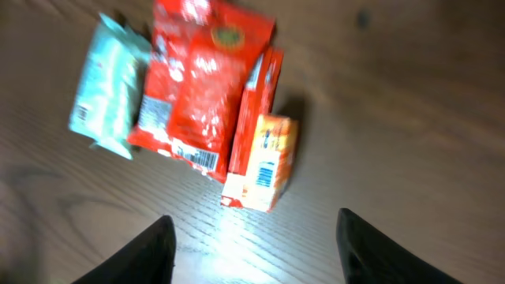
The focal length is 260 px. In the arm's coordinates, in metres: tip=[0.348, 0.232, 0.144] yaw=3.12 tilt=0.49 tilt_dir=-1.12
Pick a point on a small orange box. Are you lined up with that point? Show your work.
Small orange box: pixel (253, 189)
Spot straight below the gripper: (283, 185)
Gap right in the picture: about -0.022 m
Gap up in the picture: about -0.002 m
Picture right, in the arm's axes = (cos(yaw), sin(yaw)) = (cos(3.12), sin(3.12)) = (-1.000, 0.022)
Picture up, in the arm's axes = (-sin(yaw), cos(yaw)) = (-0.022, -1.000)
Move = gap right * picture right + gap up * picture up = -0.022 * (-1.000, 0.022) + (-0.002) * (-0.022, -1.000) = (0.022, 0.002) m
Goal = tip + move = (0.348, 0.232) + (0.022, 0.002) = (0.370, 0.234) m
Length of the move = sqrt(0.022^2 + 0.002^2) = 0.022 m
Lined up (within 0.02 m)? 0.022 >= 0.02, so no
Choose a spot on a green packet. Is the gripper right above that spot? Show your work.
Green packet: pixel (109, 90)
Spot straight below the gripper: (283, 185)
Gap right in the picture: about -0.176 m
Gap up in the picture: about 0.085 m
Picture right, in the arm's axes = (cos(yaw), sin(yaw)) = (cos(3.12), sin(3.12)) = (-1.000, 0.022)
Picture up, in the arm's axes = (-sin(yaw), cos(yaw)) = (-0.022, -1.000)
Move = gap right * picture right + gap up * picture up = -0.176 * (-1.000, 0.022) + 0.085 * (-0.022, -1.000) = (0.174, -0.089) m
Goal = tip + move = (0.348, 0.232) + (0.174, -0.089) = (0.522, 0.143) m
Length of the move = sqrt(0.174^2 + (-0.089)^2) = 0.195 m
Lined up (within 0.02 m)? 0.195 >= 0.02, so no
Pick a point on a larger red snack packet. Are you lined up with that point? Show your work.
Larger red snack packet: pixel (225, 50)
Spot straight below the gripper: (283, 185)
Gap right in the picture: about -0.051 m
Gap up in the picture: about 0.114 m
Picture right, in the arm's axes = (cos(yaw), sin(yaw)) = (cos(3.12), sin(3.12)) = (-1.000, 0.022)
Picture up, in the arm's axes = (-sin(yaw), cos(yaw)) = (-0.022, -1.000)
Move = gap right * picture right + gap up * picture up = -0.051 * (-1.000, 0.022) + 0.114 * (-0.022, -1.000) = (0.048, -0.115) m
Goal = tip + move = (0.348, 0.232) + (0.048, -0.115) = (0.396, 0.117) m
Length of the move = sqrt(0.048^2 + (-0.115)^2) = 0.125 m
Lined up (within 0.02 m)? 0.125 >= 0.02, so no
